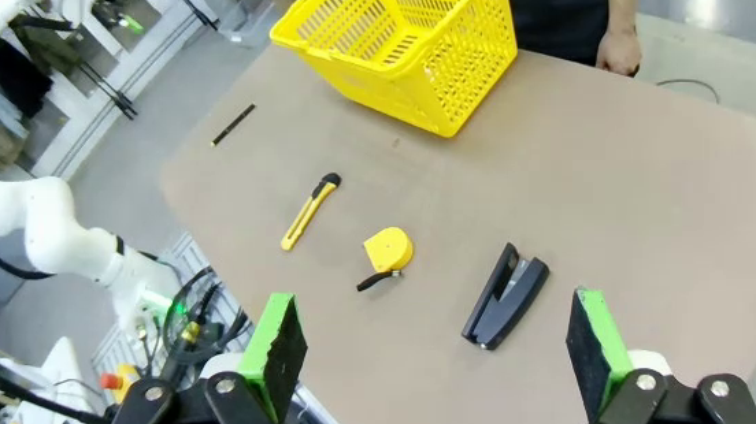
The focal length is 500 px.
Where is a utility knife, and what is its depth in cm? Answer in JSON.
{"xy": [308, 209], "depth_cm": 76.4}
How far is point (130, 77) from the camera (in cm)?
388.2
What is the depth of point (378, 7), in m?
0.912
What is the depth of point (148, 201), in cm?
275.8
